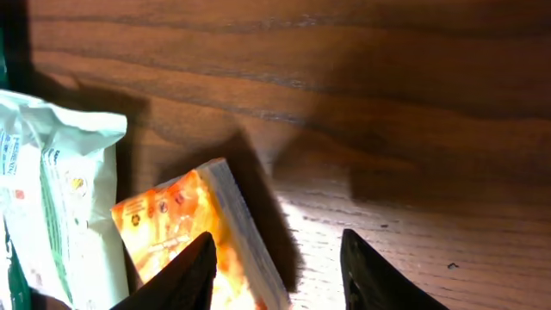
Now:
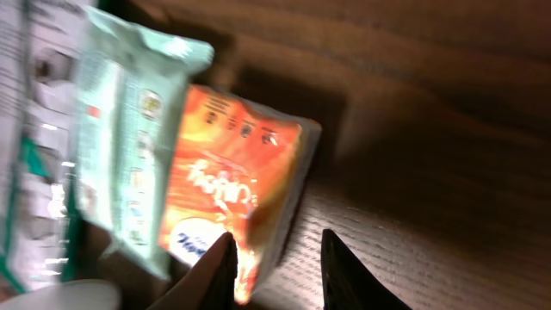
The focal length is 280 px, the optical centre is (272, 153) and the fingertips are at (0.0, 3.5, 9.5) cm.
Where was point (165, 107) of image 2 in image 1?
[90, 183]
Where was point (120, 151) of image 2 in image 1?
[57, 228]
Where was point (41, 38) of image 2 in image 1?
out of view
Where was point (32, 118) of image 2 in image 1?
out of view
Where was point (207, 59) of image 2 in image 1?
[123, 129]
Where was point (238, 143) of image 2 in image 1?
[163, 221]
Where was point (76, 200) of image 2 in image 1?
[19, 277]
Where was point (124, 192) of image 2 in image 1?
[70, 266]
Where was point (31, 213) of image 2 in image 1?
out of view
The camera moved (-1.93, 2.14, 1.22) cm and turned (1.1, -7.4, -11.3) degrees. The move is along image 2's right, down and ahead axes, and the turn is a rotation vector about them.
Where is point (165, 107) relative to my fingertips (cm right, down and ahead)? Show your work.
Same point in image 1: (90, 183)
Lens distortion: small
With the camera's turn undone = (90, 183) rotated by (-1.1, 7.4, 11.3) degrees = (135, 156)
Shift in y = 156 − 107 = 49 px
Pixels from centre = 156 − 153 = 3 px
Depth = (focal length × move down − pixels from centre × move ahead) ÷ shift = (280 × 2.14 − 3 × 1.22) ÷ 49 = (599.2 − 3.66) ÷ 49 = 595.54 ÷ 49 = 12.2 cm
Right of the camera = (x − centre x) × depth ÷ focal length = (165 − 272) × 12.2 ÷ 280 = -4.7 cm
Down from the camera = (y − centre y) × depth ÷ focal length = (107 − 153) × 12.2 ÷ 280 = -2.0 cm
Offset = (right, down, depth) − fingertips = (-4.7, -2.0, 12.2) − (0.0, 3.5, 9.5) = (-4.7, -5.5, 2.7) cm
Between the fingers? no
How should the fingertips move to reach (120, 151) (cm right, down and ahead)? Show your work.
Same point in image 1: (57, 228)
Lens distortion: small
With the camera's turn undone = (57, 228) rotated by (-1.1, 7.4, 11.3) degrees = (99, 190)
Shift in y = 190 − 151 = 39 px
Pixels from centre = 190 − 153 = 37 px
Depth = (focal length × move down − pixels from centre × move ahead) ÷ shift = (280 × 2.14 − 37 × 1.22) ÷ 39 = (599.2 − 45.14) ÷ 39 = 554.06 ÷ 39 = 14.2 cm
Right of the camera = (x − centre x) × depth ÷ focal length = (120 − 272) × 14.2 ÷ 280 = -7.7 cm
Down from the camera = (y − centre y) × depth ÷ focal length = (151 − 153) × 14.2 ÷ 280 = -0.1 cm
Offset = (right, down, depth) − fingertips = (-7.7, -0.1, 14.2) − (0.0, 3.5, 9.5) = (-7.7, -3.6, 4.7) cm
Between the fingers? no
